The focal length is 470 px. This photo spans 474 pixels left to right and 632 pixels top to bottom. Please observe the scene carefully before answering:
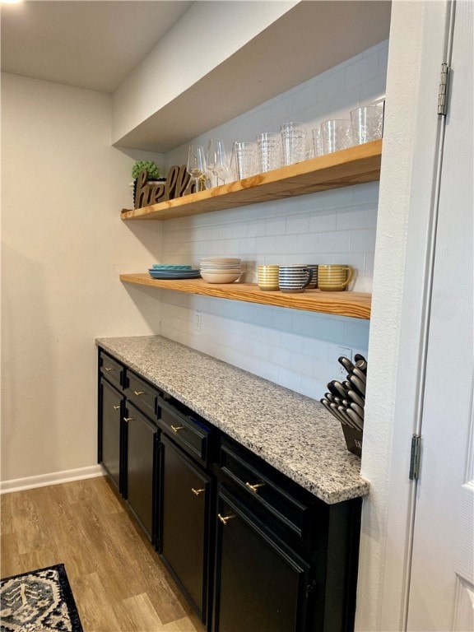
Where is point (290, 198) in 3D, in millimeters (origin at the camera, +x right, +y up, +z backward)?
(237, 524, -2080)

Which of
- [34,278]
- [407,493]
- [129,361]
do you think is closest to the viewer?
[407,493]

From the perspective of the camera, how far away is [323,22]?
1478 millimetres

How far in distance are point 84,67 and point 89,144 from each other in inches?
21.5

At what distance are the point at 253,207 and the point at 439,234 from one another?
56.3 inches

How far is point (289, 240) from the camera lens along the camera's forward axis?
2.10 m

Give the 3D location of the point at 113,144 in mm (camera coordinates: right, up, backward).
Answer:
(-860, 1192, -3230)

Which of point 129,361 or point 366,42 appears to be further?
point 129,361

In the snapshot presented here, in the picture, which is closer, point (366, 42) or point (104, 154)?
point (366, 42)

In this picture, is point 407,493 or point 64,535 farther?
point 64,535

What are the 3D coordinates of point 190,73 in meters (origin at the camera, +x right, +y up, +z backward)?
(-0.21, 1.08, -2.07)

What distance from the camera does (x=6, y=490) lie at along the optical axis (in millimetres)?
3111

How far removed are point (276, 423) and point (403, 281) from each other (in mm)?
755

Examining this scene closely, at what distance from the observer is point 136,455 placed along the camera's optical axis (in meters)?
2.57

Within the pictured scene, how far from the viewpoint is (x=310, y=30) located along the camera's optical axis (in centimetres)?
152

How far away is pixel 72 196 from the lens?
10.4 ft

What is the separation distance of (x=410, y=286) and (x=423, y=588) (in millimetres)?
702

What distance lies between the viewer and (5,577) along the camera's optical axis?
2256mm

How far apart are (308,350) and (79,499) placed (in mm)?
1991

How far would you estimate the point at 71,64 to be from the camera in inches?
106

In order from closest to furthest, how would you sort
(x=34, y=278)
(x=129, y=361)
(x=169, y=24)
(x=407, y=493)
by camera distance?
(x=407, y=493)
(x=169, y=24)
(x=129, y=361)
(x=34, y=278)

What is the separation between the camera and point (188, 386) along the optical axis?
6.83ft

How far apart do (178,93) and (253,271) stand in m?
0.91
